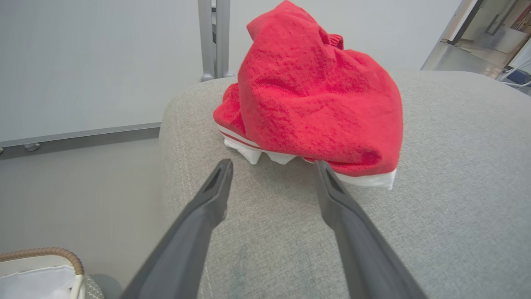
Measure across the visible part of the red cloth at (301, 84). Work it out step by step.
True size: about 13.3 cm
Edge pixels: (242, 62), (402, 123)
Apparent size = sqrt((402 - 242)^2 + (123 - 62)^2) = 171 px
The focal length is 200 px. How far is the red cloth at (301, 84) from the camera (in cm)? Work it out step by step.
Depth = focal length * true size / apparent size = 200 * 13.3 / 171 = 15.6 cm
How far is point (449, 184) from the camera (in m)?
0.228
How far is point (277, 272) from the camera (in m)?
0.156
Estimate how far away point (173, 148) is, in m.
0.277
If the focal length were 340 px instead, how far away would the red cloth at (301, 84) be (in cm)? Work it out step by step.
Depth = focal length * true size / apparent size = 340 * 13.3 / 171 = 26.4 cm
